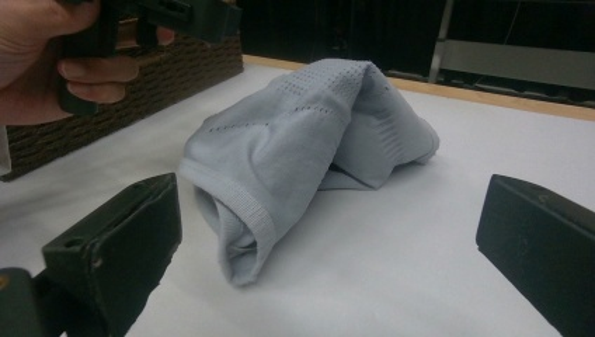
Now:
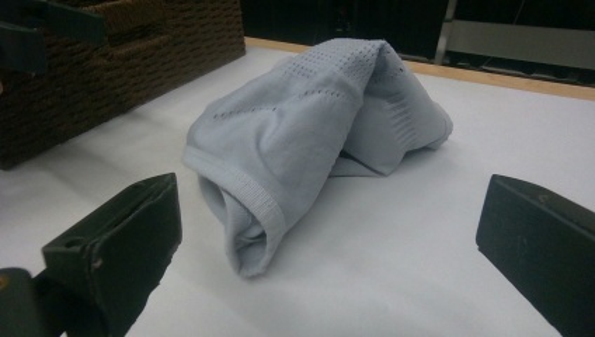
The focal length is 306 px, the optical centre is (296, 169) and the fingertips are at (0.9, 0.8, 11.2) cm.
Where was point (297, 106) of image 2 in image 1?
[288, 121]
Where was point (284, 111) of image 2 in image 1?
[275, 126]
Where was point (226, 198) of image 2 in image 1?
[219, 208]
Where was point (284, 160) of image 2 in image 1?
[274, 172]
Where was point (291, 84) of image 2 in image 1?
[282, 101]
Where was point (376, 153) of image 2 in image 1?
[366, 167]
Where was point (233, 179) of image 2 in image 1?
[226, 189]
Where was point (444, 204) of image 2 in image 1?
[432, 216]
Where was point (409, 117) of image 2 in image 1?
[396, 132]
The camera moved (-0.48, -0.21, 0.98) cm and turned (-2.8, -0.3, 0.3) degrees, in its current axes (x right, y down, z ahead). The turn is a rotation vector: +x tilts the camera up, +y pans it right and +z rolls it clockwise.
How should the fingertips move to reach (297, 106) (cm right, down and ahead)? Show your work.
In image 1: (288, 121)
Lens distortion: small
Without the rotation = (288, 121) rotated by (2.8, 0.3, -0.3) degrees = (289, 106)
Parallax in x = 289 − 297 = -8 px, too small to triangulate
Estimated depth ≈ 17.9 cm
Right of the camera = (x − centre x) × depth ÷ focal length = (297 − 296) × 17.9 ÷ 306 = 0.1 cm
Down from the camera = (y − centre y) × depth ÷ focal length = (106 − 169) × 17.9 ÷ 306 = -3.7 cm
From the fingertips = (right, down, depth) − fingertips = (0.1, -3.7, 17.9) − (0.9, 0.8, 11.2) = (-0.8, -4.5, 6.7) cm
Between the fingers? no
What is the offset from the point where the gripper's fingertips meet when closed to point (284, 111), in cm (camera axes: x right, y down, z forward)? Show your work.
In image 1: (275, 126)
Lens distortion: small
Without the rotation = (275, 126) rotated by (2.8, 0.3, -0.3) degrees = (276, 111)
Parallax in x = 276 − 284 = -8 px, too small to triangulate
Estimated depth ≈ 18.4 cm
Right of the camera = (x − centre x) × depth ÷ focal length = (284 − 296) × 18.4 ÷ 306 = -0.7 cm
Down from the camera = (y − centre y) × depth ÷ focal length = (111 − 169) × 18.4 ÷ 306 = -3.5 cm
From the fingertips = (right, down, depth) − fingertips = (-0.7, -3.5, 18.4) − (0.9, 0.8, 11.2) = (-1.6, -4.3, 7.2) cm
Between the fingers? no
